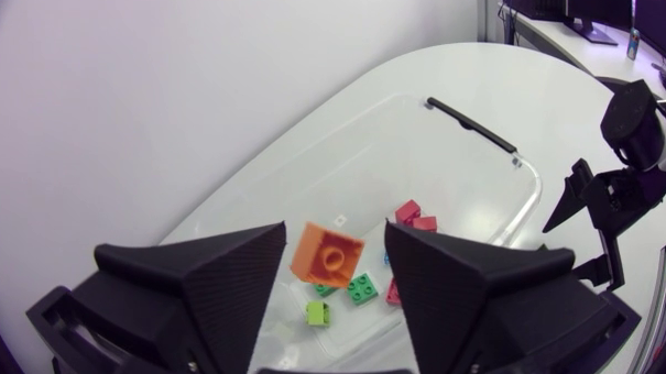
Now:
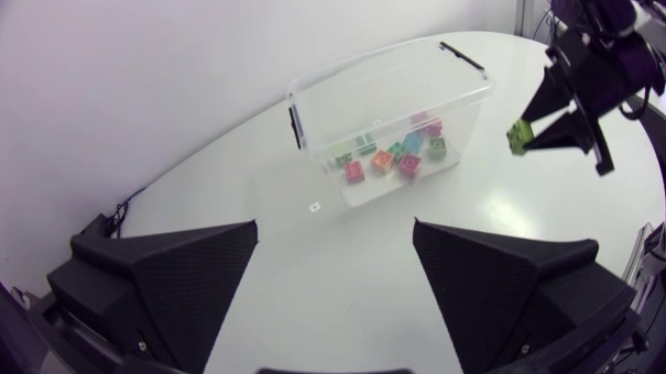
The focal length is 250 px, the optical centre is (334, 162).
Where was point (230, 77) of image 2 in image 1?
[140, 179]
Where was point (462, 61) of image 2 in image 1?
[477, 133]
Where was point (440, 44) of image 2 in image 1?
[427, 102]
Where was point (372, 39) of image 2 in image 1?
[312, 84]
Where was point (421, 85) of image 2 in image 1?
[399, 164]
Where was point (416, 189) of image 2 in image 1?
hidden
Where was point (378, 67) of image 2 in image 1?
[330, 161]
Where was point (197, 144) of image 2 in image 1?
hidden
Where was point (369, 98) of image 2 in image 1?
[325, 208]
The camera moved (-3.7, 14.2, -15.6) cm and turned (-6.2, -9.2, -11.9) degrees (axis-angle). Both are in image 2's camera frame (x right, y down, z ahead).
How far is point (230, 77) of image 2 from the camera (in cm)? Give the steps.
Same point in image 1: (140, 179)
Lens distortion: too large to triangulate
Estimated depth ≈ 59.0 cm
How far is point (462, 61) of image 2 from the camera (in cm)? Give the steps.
Same point in image 1: (477, 133)
Lens distortion: too large to triangulate
Estimated depth ≈ 32.7 cm
